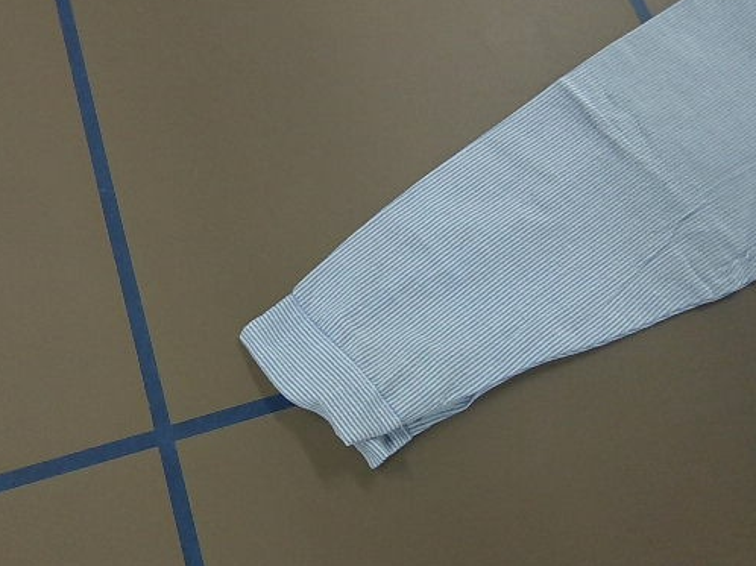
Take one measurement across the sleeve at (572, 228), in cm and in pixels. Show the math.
Actual span ~ 16.1 cm
Endpoints: (504, 122), (638, 328)
Span in the image = sqrt((638 - 504)**2 + (328 - 122)**2) = 246 px
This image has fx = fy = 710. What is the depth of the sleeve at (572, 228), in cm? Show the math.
Depth = focal length * actual span / span in the image = 710 * 16.1 / 246 = 46.5 cm
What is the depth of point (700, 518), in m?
0.407
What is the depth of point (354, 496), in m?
0.407
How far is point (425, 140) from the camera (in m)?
0.477
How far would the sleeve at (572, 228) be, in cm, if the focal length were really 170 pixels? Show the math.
Depth = focal length * actual span / span in the image = 170 * 16.1 / 246 = 11.1 cm
